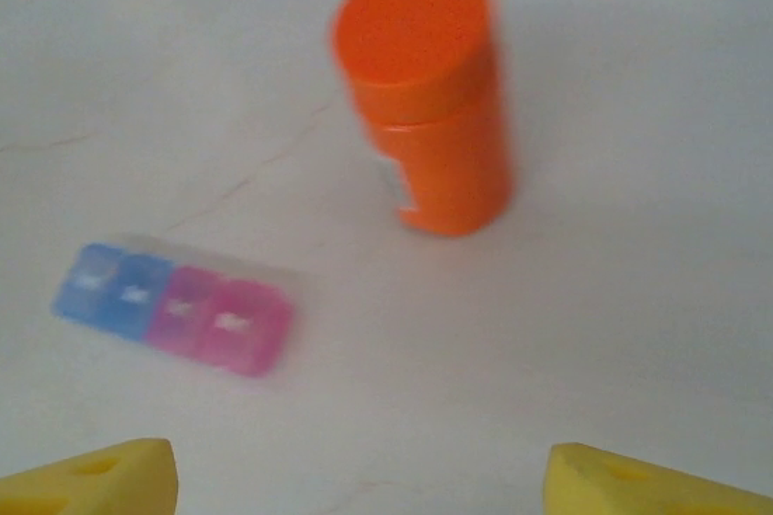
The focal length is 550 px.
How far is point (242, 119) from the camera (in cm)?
31.4
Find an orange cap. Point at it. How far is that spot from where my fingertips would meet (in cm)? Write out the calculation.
Where the fingertips would meet: pixel (360, 468), depth ≈ 9.4 cm
Orange cap: pixel (413, 31), depth ≈ 16.1 cm
Forward = object depth - fingertip depth = 16.1 - 9.4 = 6.7 cm
Right of the fingertips ≈ 1.7 cm
Down from the fingertips ≈ -10.4 cm
Straight-line distance = √(forward² + right² + down²) = √(6.7² + 1.7² + (-10.4)²) = 12.5 cm
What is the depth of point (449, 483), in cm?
21.2
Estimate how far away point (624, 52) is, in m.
0.27
